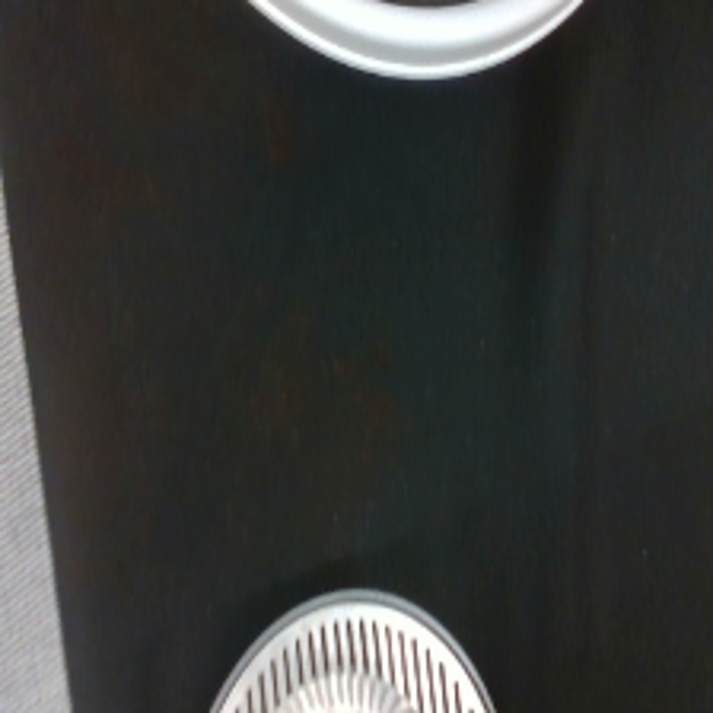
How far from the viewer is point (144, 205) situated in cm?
36.3

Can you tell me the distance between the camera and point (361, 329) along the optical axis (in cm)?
37.9

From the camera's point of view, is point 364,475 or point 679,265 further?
point 679,265

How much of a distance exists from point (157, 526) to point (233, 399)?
0.051 metres

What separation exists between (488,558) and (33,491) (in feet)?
0.693

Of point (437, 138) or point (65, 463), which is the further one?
point (437, 138)

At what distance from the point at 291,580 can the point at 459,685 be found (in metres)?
0.083

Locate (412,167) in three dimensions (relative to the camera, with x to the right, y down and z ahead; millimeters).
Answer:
(22, -63, 388)

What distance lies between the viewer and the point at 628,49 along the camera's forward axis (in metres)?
0.411

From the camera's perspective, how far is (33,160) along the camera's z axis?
1.164ft

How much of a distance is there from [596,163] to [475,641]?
173 millimetres

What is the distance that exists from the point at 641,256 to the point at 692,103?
0.206 feet

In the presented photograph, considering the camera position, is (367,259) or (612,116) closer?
(367,259)

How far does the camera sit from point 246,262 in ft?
1.215

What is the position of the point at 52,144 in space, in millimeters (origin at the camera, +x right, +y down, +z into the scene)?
(-142, -64, 357)

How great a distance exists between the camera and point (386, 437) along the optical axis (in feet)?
1.241

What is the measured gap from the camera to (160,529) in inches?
14.03

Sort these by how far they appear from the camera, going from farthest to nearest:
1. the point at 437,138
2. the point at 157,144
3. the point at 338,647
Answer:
the point at 437,138
the point at 157,144
the point at 338,647

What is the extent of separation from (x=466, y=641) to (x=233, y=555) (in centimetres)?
11.5

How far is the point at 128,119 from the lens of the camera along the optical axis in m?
0.363

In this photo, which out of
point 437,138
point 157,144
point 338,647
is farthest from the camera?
point 437,138

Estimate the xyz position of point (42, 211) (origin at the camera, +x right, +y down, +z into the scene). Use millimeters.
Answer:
(-146, -44, 354)

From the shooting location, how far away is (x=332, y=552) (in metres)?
0.370
